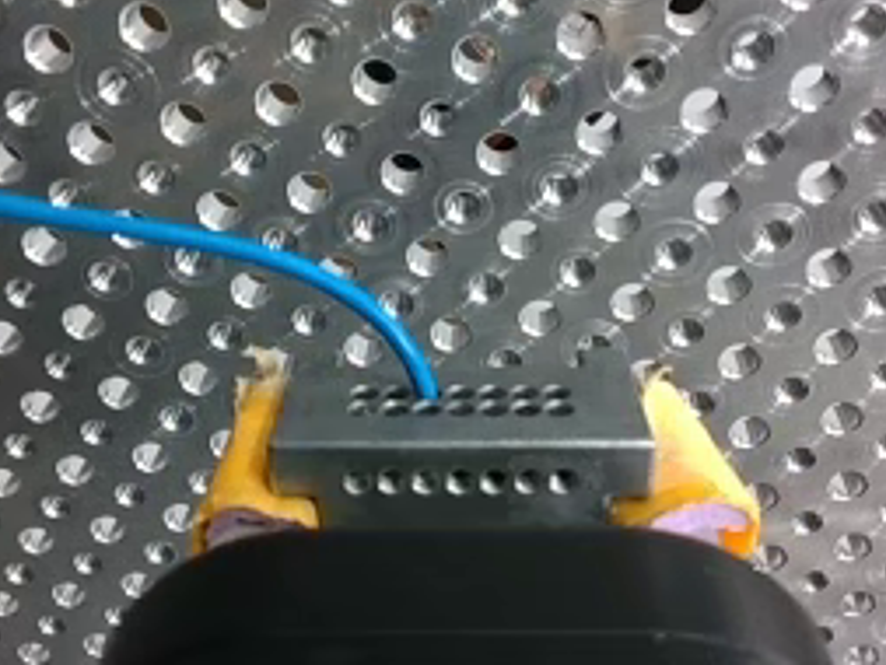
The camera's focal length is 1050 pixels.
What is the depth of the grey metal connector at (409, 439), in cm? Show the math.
Real span ≈ 4.0 cm
Edges: (274, 442), (649, 434)
Span in pixels = sqrt((649 - 274)^2 + (442 - 434)^2) = 375 px
Distance = focal length * real span / span in pixels = 1050 * 4.0 / 375 = 11.2 cm
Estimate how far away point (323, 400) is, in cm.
12.1
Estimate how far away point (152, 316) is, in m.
0.235
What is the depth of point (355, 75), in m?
0.204
